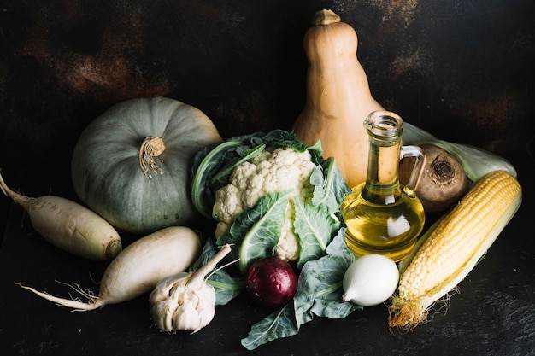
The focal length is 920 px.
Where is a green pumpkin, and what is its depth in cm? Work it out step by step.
Location: (142, 162)
Endpoints: (99, 213), (191, 106)
Span in pixels = sqrt((191 - 99)^2 + (213 - 106)^2) = 141 px
Actual span ≈ 17.8 cm
Distance = focal length * actual span / span in pixels = 920 * 17.8 / 141 = 116.1 cm
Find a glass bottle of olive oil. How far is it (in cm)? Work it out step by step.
Location: (385, 195)
Endpoints: (380, 253), (390, 113)
Span in pixels = sqrt((390 - 380)^2 + (253 - 113)^2) = 140 px
Actual span ≈ 16.5 cm
Distance = focal length * actual span / span in pixels = 920 * 16.5 / 140 = 108.4 cm
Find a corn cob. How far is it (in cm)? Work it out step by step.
Location: (453, 248)
Endpoints: (390, 326), (511, 176)
Span in pixels = sqrt((511 - 390)^2 + (326 - 176)^2) = 193 px
Actual span ≈ 22.4 cm
Distance = focal length * actual span / span in pixels = 920 * 22.4 / 193 = 106.8 cm
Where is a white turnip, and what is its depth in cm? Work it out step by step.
Location: (138, 267)
Endpoints: (60, 305), (198, 236)
Span in pixels = sqrt((198 - 60)^2 + (305 - 236)^2) = 154 px
Actual span ≈ 17.9 cm
Distance = focal length * actual span / span in pixels = 920 * 17.9 / 154 = 106.9 cm
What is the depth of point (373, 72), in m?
1.258
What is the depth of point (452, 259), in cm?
104.8
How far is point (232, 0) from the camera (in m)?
1.207
